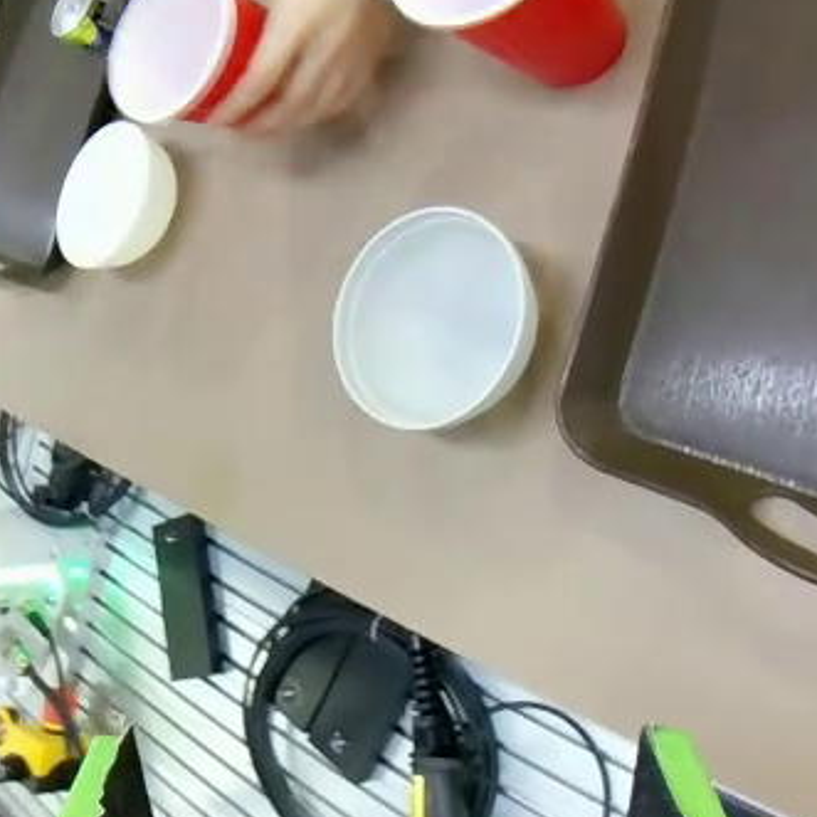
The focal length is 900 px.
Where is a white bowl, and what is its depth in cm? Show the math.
Pixel: (433, 319)
Edges: (355, 399), (509, 245)
Size in pixels = √((509 − 355)² + (399 − 245)²) = 218 px
Real size ≈ 11.1 cm
Depth = focal length × real size / size in pixels = 900 × 11.1 / 218 = 45.8 cm
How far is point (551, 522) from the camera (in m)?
0.438
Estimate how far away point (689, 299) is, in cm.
39.7
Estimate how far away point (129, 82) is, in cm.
46.6
